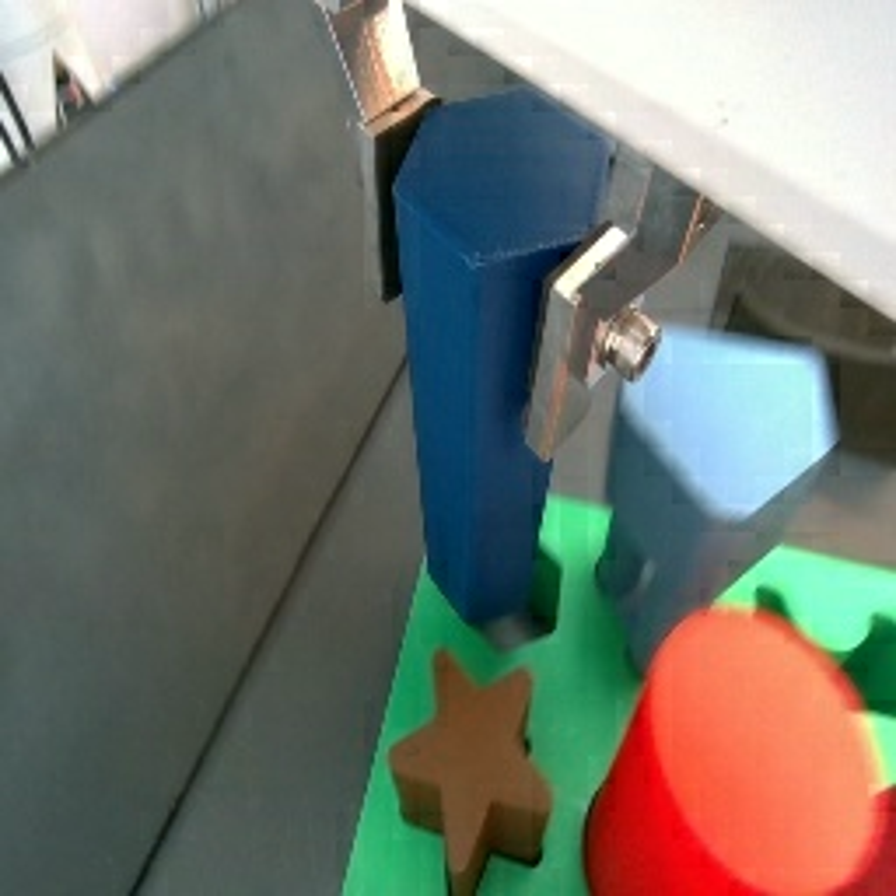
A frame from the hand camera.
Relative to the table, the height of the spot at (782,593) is 4.9 cm.
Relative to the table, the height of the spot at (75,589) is 7.1 cm.
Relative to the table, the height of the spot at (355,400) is 2.0 cm.
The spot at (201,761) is 0.0 cm above the table.
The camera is 28.3 cm above the table.
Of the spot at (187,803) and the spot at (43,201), the spot at (187,803) is lower.
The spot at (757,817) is 14.9 cm above the table.
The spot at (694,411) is 15.0 cm above the table.
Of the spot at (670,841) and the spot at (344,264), the spot at (670,841) is higher.
